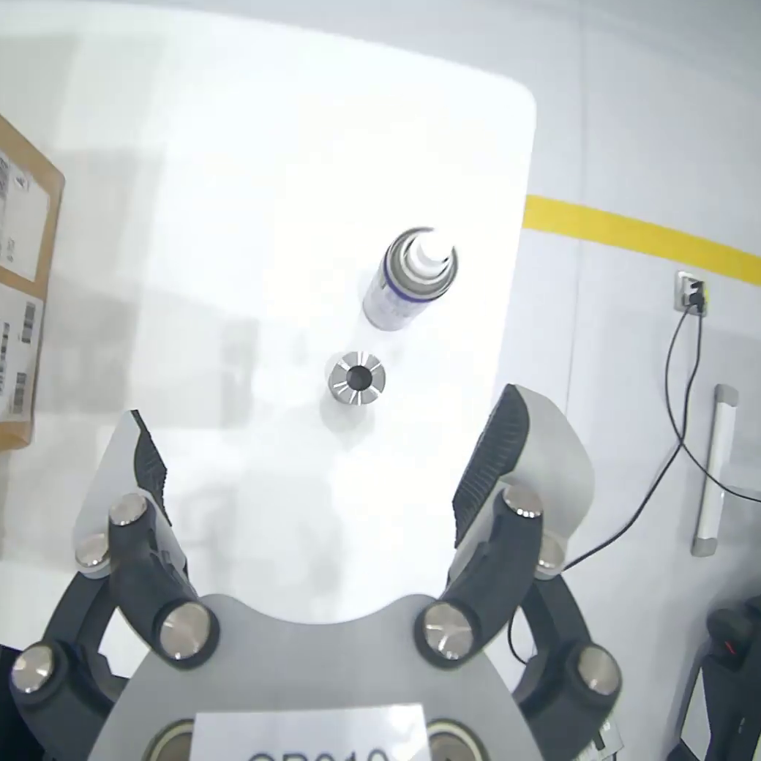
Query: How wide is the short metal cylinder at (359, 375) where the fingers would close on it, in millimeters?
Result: 41
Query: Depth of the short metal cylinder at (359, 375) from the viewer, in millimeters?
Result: 257
